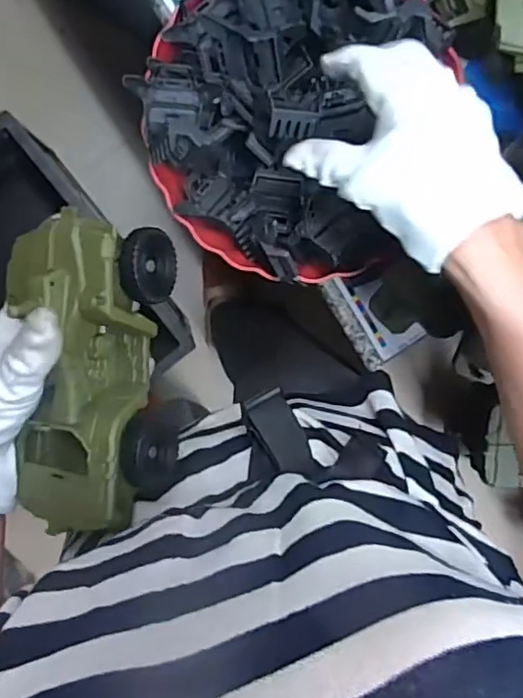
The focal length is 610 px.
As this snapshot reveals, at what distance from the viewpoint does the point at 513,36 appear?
0.404m

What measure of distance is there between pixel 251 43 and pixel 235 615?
344mm

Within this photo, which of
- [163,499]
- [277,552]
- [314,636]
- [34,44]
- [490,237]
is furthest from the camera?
[34,44]

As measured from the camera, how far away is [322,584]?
0.241 metres

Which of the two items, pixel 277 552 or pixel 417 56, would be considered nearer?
pixel 277 552

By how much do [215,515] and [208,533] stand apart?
0.019m

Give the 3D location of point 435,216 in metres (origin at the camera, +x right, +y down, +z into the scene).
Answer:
(0.095, -0.073, 0.338)

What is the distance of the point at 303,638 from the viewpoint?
0.219m

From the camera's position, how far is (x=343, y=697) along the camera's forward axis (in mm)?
195

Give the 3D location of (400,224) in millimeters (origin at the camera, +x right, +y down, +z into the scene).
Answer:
(77, -70, 344)

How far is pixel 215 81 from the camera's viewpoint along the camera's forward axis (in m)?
0.433

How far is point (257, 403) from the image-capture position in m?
0.384

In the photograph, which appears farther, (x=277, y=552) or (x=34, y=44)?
(x=34, y=44)

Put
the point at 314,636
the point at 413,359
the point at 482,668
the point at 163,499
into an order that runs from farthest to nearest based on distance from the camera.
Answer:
the point at 413,359 > the point at 163,499 > the point at 314,636 > the point at 482,668

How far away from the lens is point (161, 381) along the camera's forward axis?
1142 mm

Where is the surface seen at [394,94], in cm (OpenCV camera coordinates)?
(7.2, -14.0, 33.7)

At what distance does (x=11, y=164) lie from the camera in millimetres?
1063

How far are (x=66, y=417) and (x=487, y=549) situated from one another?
0.263 metres

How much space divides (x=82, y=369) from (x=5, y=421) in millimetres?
52

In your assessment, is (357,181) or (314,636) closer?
(314,636)

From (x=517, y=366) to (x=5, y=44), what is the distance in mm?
1170

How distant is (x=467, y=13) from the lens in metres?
0.467

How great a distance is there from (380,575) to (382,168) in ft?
0.701
